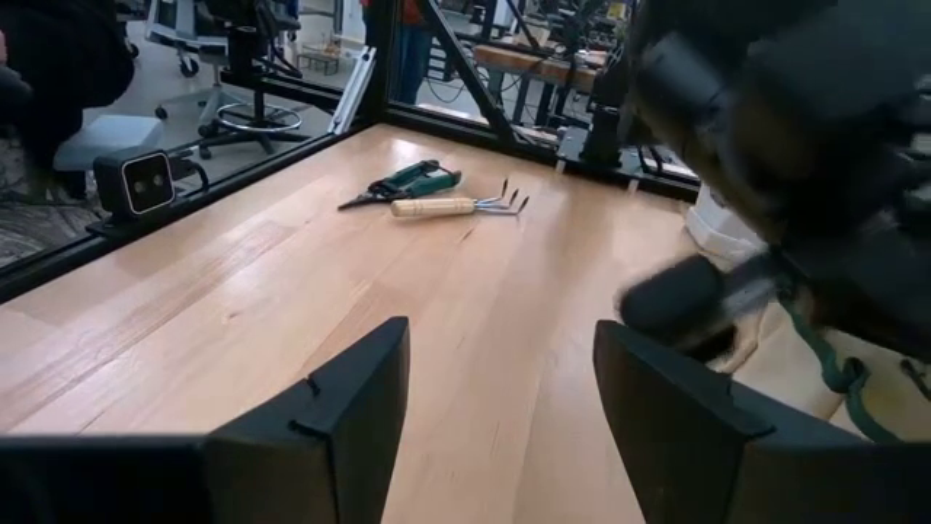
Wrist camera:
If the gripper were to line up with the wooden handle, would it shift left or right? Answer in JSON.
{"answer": "left"}
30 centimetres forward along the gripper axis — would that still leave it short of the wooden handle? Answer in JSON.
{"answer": true}
